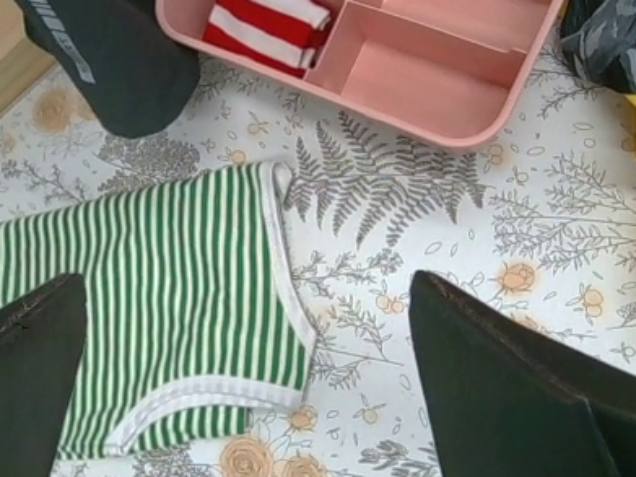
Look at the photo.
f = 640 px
is point (129, 358) nearer to camera compared to point (114, 33) Answer: no
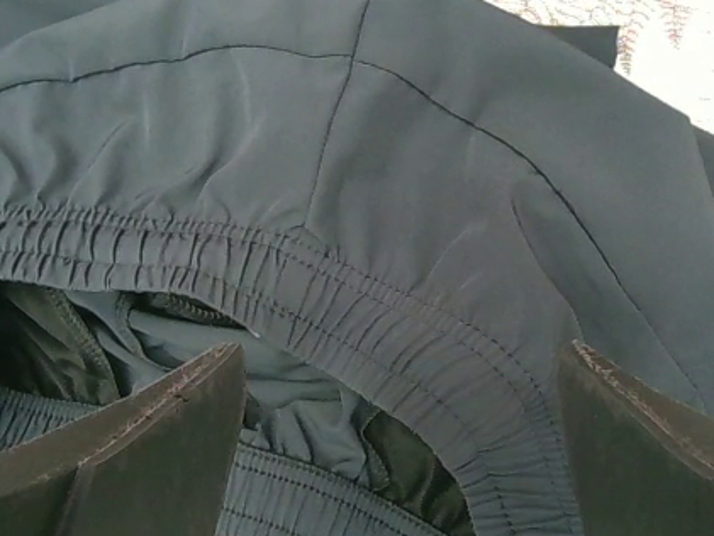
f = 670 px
is point (90, 311) nearer to camera compared to point (184, 484) Answer: no
